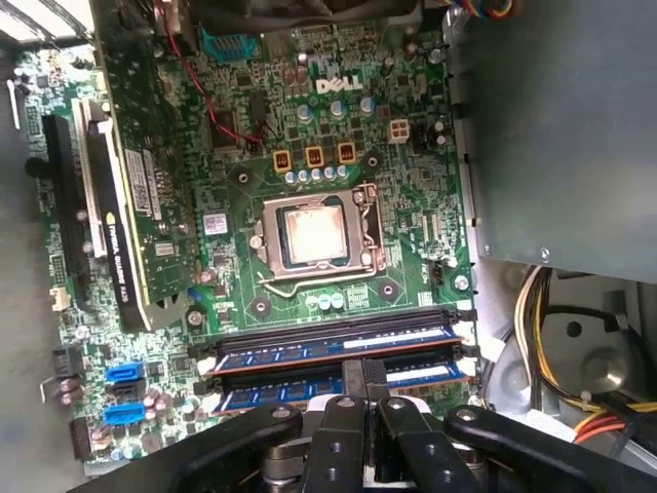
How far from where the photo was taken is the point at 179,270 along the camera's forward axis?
200mm

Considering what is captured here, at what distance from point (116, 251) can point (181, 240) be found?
0.142 ft

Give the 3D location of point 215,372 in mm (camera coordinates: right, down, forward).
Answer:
(-60, 64, 213)

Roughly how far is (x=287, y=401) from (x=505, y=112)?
0.18 metres

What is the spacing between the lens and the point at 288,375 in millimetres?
225

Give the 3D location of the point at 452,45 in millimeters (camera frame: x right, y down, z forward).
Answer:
(73, -122, 240)

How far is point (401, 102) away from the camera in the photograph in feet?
0.77

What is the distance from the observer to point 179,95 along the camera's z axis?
0.23 meters

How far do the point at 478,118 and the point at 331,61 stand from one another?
0.294 ft

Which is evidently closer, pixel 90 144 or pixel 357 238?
pixel 90 144

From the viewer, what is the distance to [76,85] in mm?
229

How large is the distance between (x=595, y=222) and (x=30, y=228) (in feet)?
0.90

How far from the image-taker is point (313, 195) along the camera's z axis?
232 millimetres

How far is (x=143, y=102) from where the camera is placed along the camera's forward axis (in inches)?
7.31

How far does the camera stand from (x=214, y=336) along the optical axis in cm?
23.6

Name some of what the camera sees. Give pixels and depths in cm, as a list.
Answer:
- graphics card (124, 226): 16.3 cm
- CPU socket (313, 231): 23.1 cm

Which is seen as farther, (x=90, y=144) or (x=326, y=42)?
(x=326, y=42)

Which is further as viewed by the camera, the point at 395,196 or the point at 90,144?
the point at 395,196
